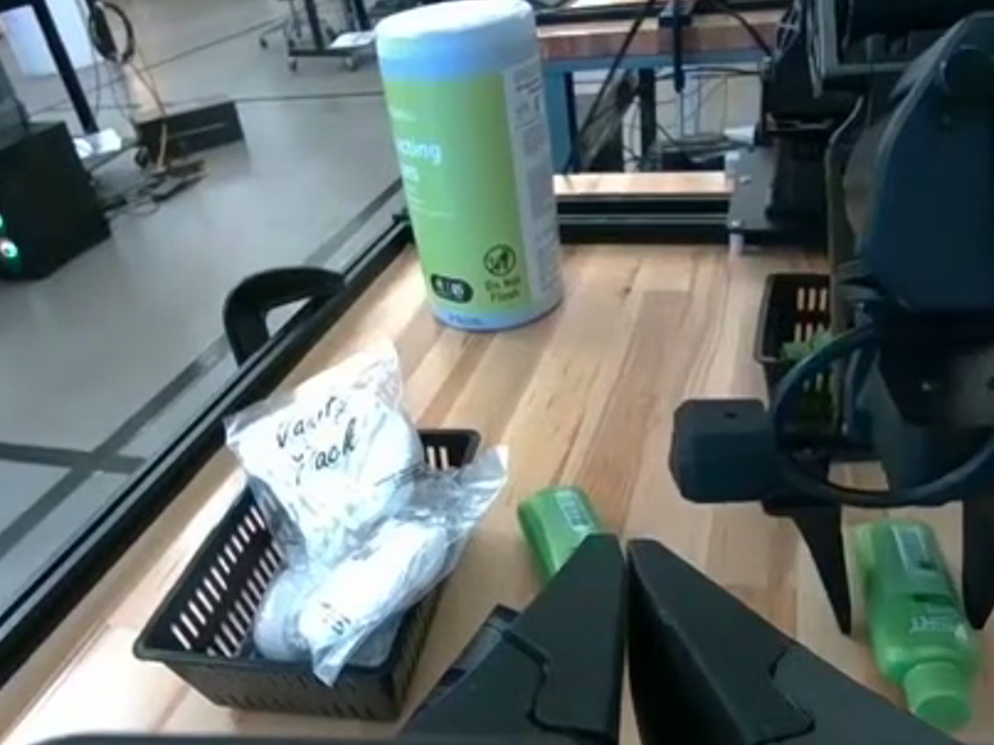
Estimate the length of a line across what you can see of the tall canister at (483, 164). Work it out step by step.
Real size ≈ 10.5 cm
Edge pixels: (402, 174), (549, 156)
Size in the image = √((549 - 402)² + (174 - 156)²) = 148 px
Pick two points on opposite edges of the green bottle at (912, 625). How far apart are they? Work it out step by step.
Real size ≈ 3.7 cm
Edge pixels: (871, 641), (959, 609)
Size in the image = √((959 - 871)² + (641 - 609)²) = 94 px
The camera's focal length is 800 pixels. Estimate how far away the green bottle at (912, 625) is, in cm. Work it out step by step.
Distance = focal length · real size / size in the image = 800 · 3.7 / 94 = 31.5 cm
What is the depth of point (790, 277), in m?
0.519
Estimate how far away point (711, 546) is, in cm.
41.1
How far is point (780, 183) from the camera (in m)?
0.669
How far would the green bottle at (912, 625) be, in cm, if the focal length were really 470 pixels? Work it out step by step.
Distance = focal length · real size / size in the image = 470 · 3.7 / 94 = 18.5 cm
